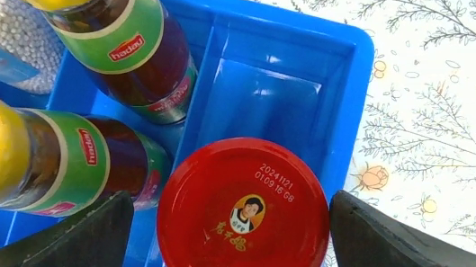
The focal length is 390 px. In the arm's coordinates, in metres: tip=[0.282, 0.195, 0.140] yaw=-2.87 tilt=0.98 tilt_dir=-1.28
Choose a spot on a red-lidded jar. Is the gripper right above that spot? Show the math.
Red-lidded jar: at (243, 225)
Spot straight below the gripper: (228, 198)
Error right in the image ≈ 0.006 m
Error up in the image ≈ -0.010 m
Image right, in the arm's axes = (cos(yaw), sin(yaw)) = (cos(-2.87), sin(-2.87)) = (-0.963, -0.268)
Image up, in the arm's axes = (-sin(yaw), cos(yaw)) = (0.268, -0.963)
Move = error right × image right + error up × image up = 0.006 × (-0.963, -0.268) + (-0.010) × (0.268, -0.963) = (-0.008, 0.008) m
Goal = tip + move = (0.282, 0.195) + (-0.008, 0.008) = (0.274, 0.203) m
Length of the move = √((-0.008)² + 0.008²) = 0.011 m
Lined up (within 0.02 m)? 0.011 < 0.02, so yes
